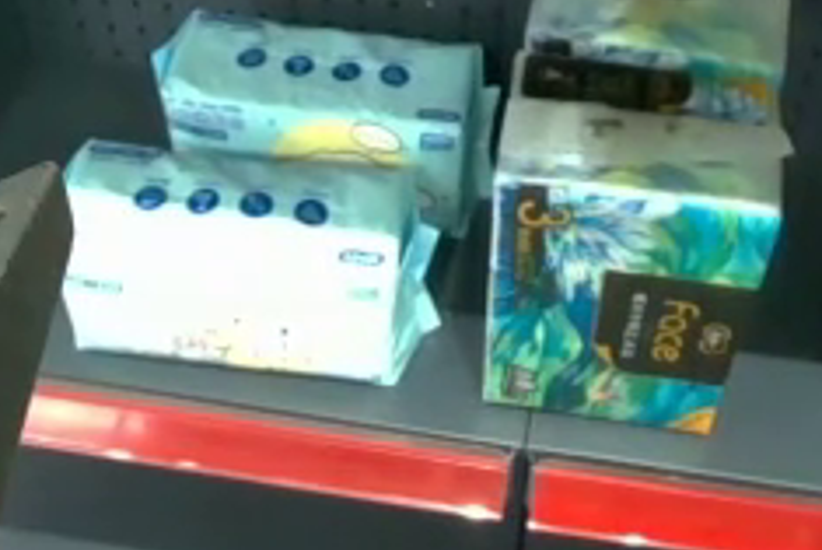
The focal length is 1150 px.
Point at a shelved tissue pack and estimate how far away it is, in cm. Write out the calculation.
Position in the image: (246, 264)
Endpoints: (240, 366), (260, 157)
Apparent span = √((260 - 240)² + (366 - 157)²) = 210 px
Physical span ≈ 12.0 cm
Depth = focal length · physical span / apparent span = 1150 · 12.0 / 210 = 65.7 cm
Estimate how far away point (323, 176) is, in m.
0.66
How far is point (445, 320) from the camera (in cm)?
70.1
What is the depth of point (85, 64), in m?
0.85
